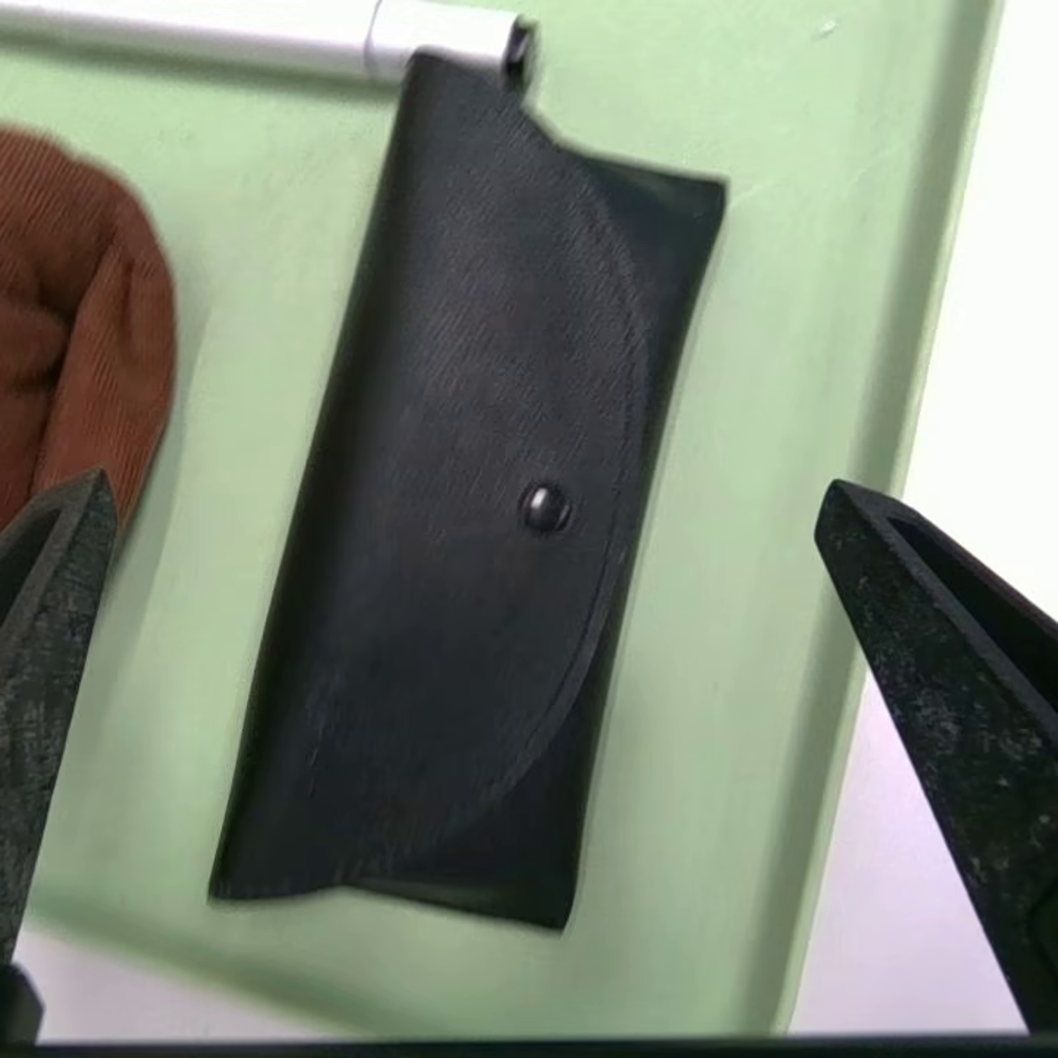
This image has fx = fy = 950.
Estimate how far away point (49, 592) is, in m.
0.10
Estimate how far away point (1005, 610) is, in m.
0.09
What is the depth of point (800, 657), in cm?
19.5
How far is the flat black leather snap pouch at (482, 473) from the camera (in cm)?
18.2
